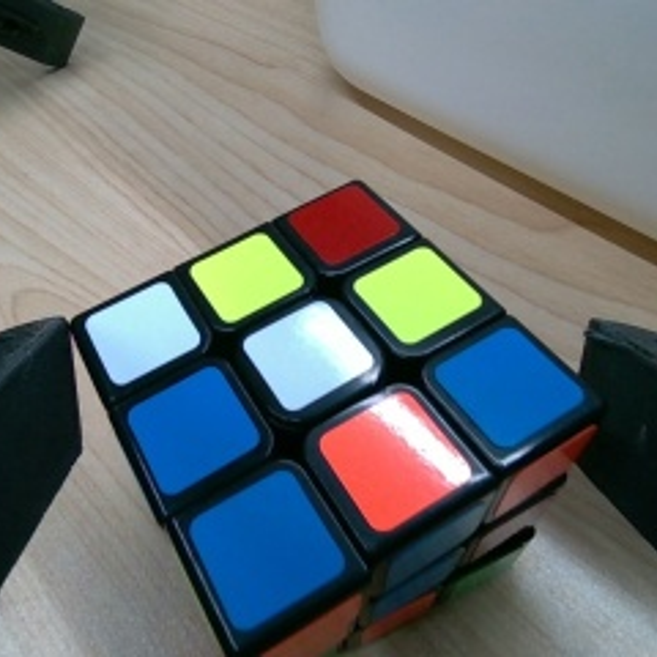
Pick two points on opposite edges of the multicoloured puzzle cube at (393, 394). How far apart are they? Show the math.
Actual size: about 5.3 cm
Edge pixels: (154, 513), (525, 330)
Apparent size = sqrt((525 - 154)^2 + (513 - 330)^2) = 414 px
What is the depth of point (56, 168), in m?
0.212
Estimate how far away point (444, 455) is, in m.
0.073
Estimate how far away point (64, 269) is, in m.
0.182
